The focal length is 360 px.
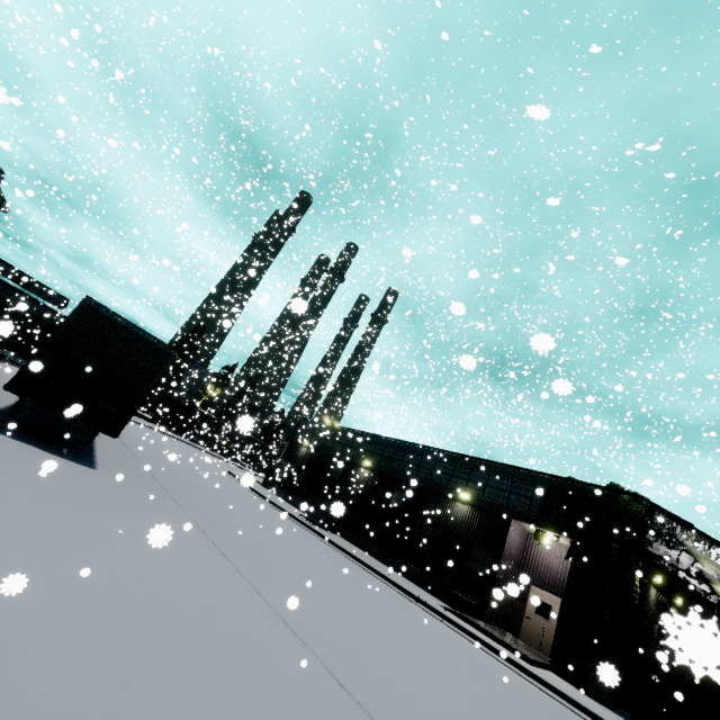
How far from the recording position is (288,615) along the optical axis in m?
6.21

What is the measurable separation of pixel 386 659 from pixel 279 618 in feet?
9.95

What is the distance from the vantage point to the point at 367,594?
12773 mm

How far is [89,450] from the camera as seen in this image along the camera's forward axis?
37.8 feet

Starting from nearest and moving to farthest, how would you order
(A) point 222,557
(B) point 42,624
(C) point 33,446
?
(B) point 42,624 < (A) point 222,557 < (C) point 33,446

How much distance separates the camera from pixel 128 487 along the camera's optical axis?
941 cm

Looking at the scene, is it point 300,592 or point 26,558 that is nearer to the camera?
point 26,558

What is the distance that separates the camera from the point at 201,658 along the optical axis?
3.84m

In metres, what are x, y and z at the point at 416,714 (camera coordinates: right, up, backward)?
(0.91, -5.67, -5.75)

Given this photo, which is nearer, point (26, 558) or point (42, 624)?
point (42, 624)

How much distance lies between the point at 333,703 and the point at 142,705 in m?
2.39

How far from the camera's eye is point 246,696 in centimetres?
362

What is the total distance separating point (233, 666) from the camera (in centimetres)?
400

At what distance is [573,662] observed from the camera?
14.2 metres

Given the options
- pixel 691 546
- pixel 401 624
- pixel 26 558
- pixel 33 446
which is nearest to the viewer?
pixel 26 558

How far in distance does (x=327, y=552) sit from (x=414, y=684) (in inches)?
450

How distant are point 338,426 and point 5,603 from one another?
30.5 metres

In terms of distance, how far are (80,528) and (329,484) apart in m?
25.7

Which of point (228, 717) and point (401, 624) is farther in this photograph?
point (401, 624)

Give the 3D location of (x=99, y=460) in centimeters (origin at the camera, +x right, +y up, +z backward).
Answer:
(-782, -302, -1081)

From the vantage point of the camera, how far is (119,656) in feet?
10.8

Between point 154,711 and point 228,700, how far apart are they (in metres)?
0.82

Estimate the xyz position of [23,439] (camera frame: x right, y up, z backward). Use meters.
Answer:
(-8.32, -1.96, -8.89)
